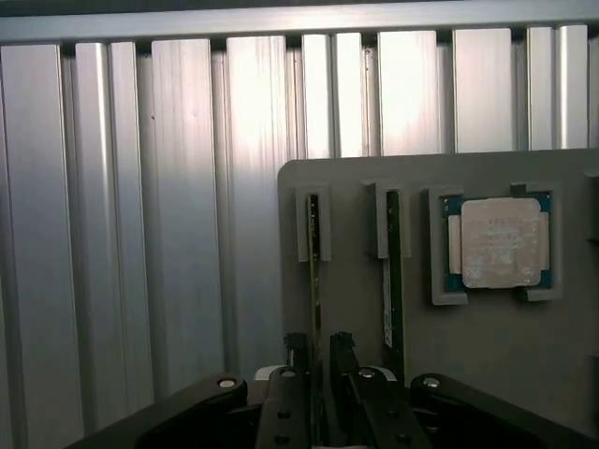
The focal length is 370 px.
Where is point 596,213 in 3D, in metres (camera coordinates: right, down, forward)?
(0.152, -0.008, 0.185)

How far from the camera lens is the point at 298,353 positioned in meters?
0.13

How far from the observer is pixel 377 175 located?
189 mm

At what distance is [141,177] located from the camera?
0.20m

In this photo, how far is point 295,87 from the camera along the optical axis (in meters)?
0.20

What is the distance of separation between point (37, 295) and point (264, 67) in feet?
0.57

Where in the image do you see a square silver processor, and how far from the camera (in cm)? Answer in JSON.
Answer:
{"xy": [504, 242], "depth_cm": 17.5}

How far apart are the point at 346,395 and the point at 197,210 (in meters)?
0.13

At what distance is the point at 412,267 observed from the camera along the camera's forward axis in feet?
0.62

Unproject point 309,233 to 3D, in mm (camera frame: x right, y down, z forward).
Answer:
(5, 2, 165)

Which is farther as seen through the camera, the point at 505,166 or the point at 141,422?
the point at 505,166

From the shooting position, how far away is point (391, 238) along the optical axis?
0.551ft

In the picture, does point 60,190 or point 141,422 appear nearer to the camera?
point 141,422

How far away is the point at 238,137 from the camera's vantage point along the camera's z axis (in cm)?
19.5

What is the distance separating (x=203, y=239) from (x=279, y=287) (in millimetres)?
48

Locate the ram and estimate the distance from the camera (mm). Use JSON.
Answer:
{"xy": [314, 271], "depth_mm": 174}

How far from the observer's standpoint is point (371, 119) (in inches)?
7.69

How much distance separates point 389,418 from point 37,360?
0.20 m

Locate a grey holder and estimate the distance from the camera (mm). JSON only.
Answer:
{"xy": [487, 354], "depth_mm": 191}
